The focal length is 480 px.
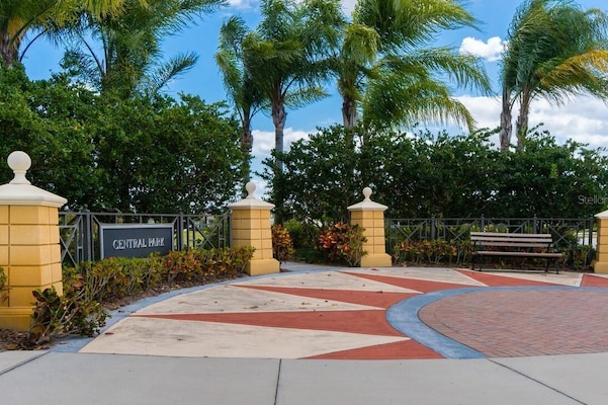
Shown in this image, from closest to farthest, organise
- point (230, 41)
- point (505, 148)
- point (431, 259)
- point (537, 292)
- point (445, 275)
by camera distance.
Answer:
point (537, 292) < point (445, 275) < point (431, 259) < point (505, 148) < point (230, 41)

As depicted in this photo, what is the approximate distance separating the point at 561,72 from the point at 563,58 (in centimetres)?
109

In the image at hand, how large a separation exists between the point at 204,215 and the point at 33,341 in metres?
5.69

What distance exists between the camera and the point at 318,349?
489 cm

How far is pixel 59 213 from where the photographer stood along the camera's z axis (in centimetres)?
669

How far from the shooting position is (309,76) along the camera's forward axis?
1786 centimetres

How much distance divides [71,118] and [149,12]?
24.5ft

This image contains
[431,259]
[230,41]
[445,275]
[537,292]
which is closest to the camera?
[537,292]

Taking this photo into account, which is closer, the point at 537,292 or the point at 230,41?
the point at 537,292

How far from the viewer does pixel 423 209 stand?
564 inches

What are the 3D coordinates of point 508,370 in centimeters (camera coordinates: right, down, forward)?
(180, 147, 426)

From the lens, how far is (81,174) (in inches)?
366

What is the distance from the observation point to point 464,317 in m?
6.46

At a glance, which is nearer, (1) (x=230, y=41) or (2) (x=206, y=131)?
(2) (x=206, y=131)

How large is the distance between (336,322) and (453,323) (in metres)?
1.48

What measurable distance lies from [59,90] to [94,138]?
1.12 metres

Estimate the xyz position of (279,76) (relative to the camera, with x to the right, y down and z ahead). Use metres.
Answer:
(-0.91, -4.70, 18.02)

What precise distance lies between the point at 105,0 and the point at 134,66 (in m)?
5.07

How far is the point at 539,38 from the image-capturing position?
17590 millimetres

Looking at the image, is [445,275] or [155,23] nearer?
[445,275]

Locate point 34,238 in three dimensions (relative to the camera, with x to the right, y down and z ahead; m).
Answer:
(-2.93, 0.39, 5.29)

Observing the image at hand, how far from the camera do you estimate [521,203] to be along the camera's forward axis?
528 inches

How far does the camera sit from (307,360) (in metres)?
4.47
